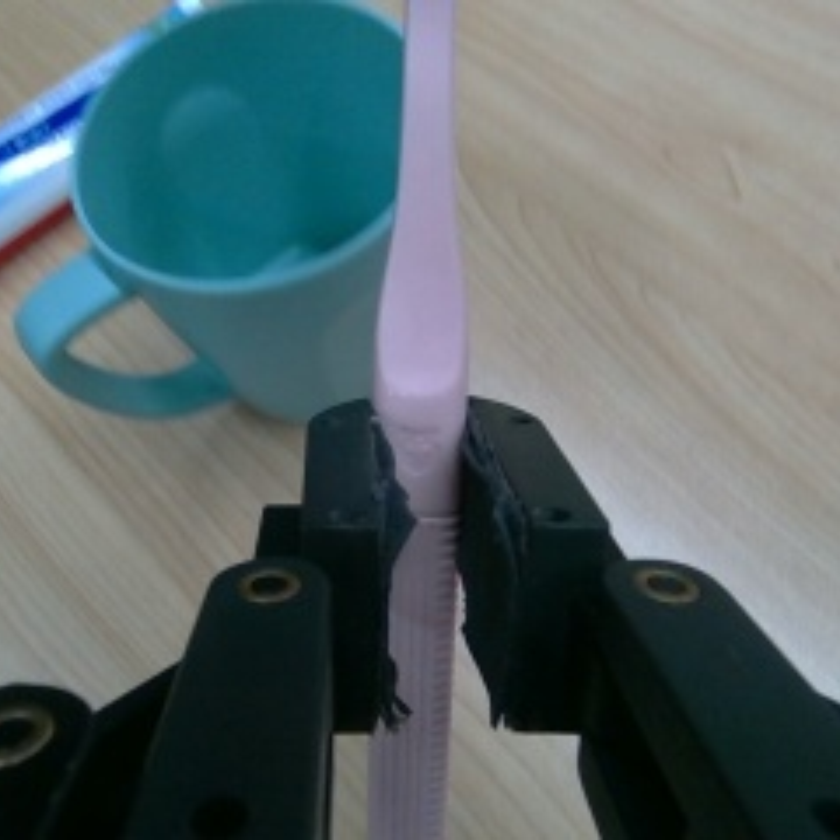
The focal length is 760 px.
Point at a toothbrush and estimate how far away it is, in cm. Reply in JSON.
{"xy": [421, 302], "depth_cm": 10.3}
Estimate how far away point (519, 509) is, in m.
0.079
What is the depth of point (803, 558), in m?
0.219
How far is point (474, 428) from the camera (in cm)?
10.2
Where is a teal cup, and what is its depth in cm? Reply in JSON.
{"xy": [236, 148], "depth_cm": 22.5}
